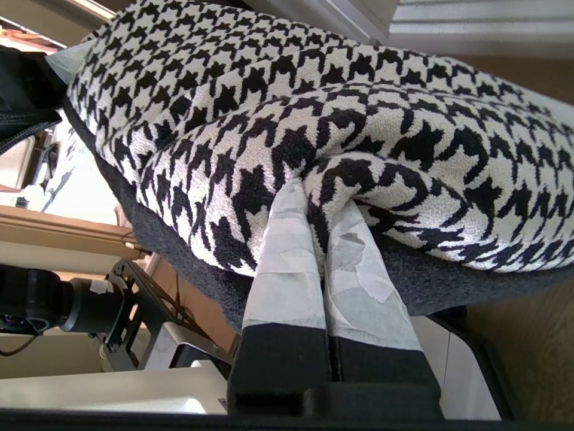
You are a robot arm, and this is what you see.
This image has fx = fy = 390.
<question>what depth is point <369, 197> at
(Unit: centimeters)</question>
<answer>about 11.9 cm</answer>
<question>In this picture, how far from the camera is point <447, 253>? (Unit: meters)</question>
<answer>about 0.142 m</answer>
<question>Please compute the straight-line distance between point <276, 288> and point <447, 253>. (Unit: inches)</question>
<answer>about 3.3 in</answer>
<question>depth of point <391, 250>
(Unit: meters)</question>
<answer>about 0.136 m</answer>
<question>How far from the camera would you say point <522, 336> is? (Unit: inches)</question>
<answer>about 25.7 in</answer>
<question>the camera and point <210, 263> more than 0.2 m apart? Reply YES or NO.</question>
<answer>NO</answer>
